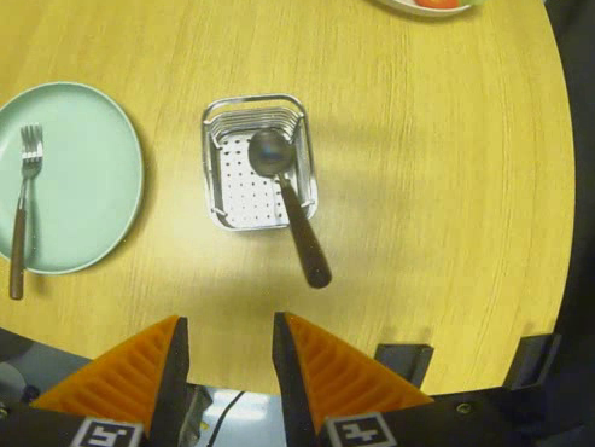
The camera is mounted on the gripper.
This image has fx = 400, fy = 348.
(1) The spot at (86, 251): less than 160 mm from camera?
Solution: no
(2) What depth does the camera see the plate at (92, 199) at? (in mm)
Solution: approximately 344 mm
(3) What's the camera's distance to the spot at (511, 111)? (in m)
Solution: approximately 0.371 m
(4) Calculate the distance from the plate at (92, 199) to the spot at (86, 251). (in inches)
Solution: approximately 2.3 in
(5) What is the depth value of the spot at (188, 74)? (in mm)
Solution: approximately 357 mm
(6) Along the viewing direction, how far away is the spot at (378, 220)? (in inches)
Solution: approximately 14.2 in
